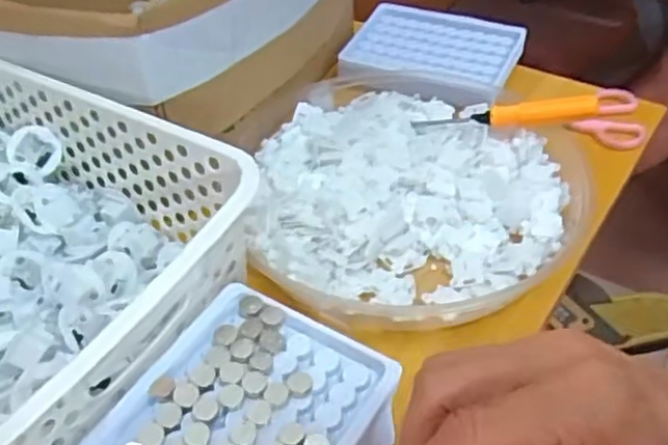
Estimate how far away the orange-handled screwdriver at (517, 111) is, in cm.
49.7
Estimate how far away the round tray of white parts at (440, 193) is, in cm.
48.4
